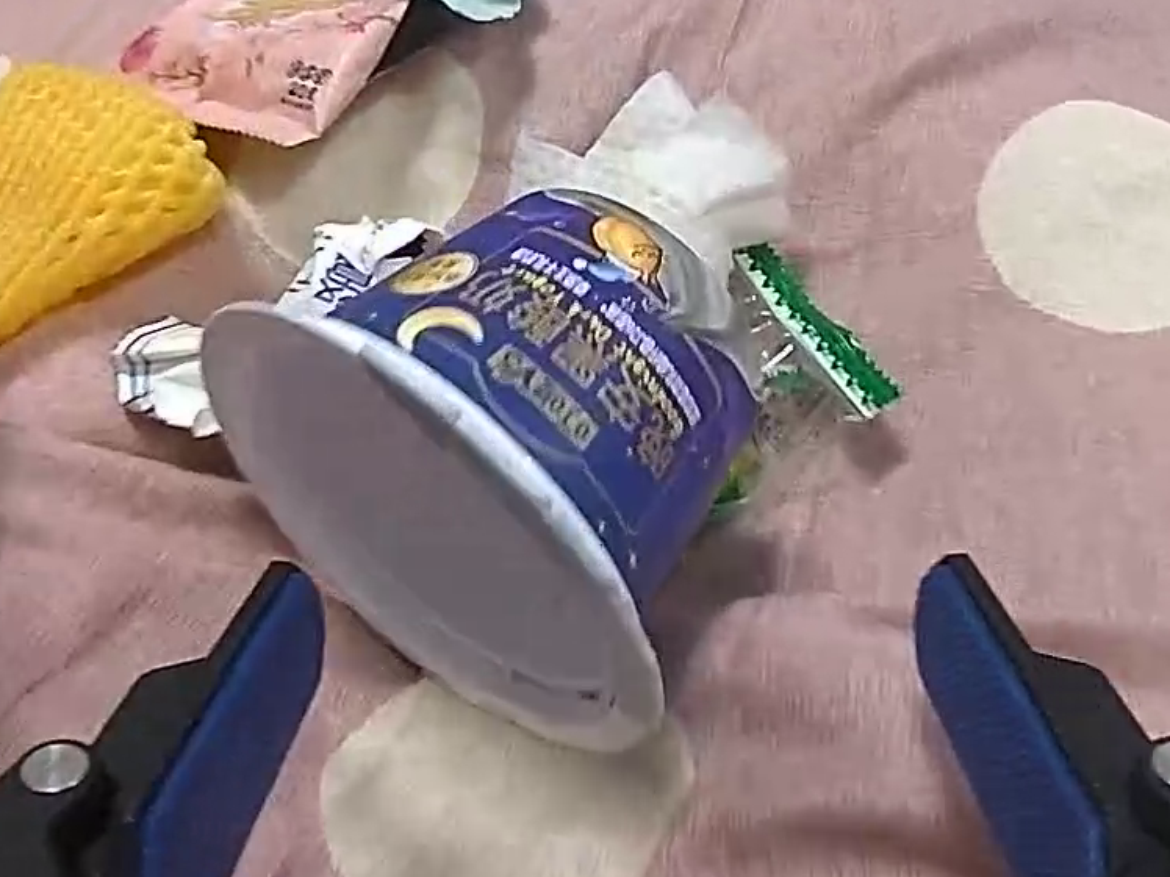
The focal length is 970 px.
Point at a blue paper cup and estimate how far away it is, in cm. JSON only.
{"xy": [502, 436], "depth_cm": 10.9}
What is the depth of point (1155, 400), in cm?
16.7
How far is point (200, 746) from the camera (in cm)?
7.7
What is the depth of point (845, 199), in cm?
21.9
